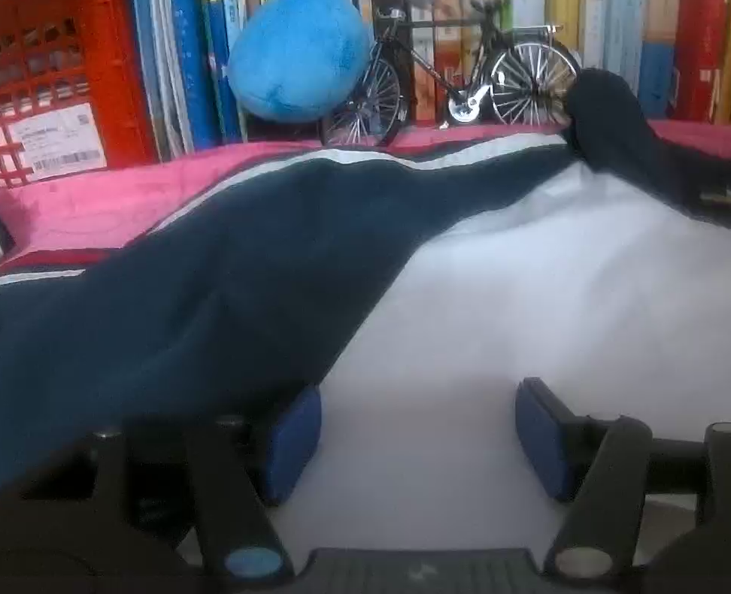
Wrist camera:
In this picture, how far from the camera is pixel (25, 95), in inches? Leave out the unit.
11
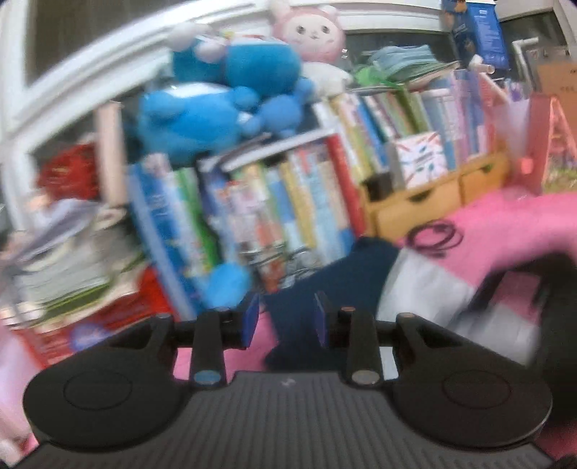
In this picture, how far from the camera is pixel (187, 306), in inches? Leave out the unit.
16
